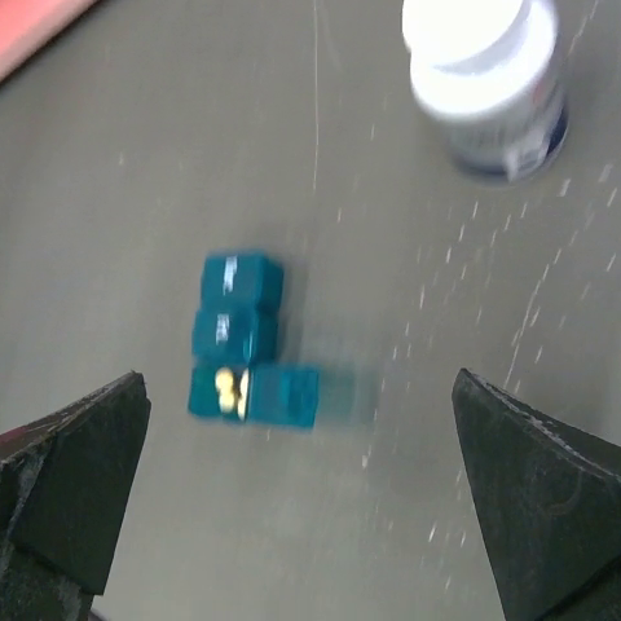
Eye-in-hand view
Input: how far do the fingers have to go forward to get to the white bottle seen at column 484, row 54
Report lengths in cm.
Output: Approximately 8.2cm.
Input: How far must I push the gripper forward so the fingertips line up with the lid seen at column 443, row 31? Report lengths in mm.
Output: About 90mm, forward only.
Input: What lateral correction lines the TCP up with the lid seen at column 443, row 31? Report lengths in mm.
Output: Roughly 44mm to the right for the lid seen at column 443, row 31.
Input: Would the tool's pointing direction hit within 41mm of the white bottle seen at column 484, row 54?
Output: no
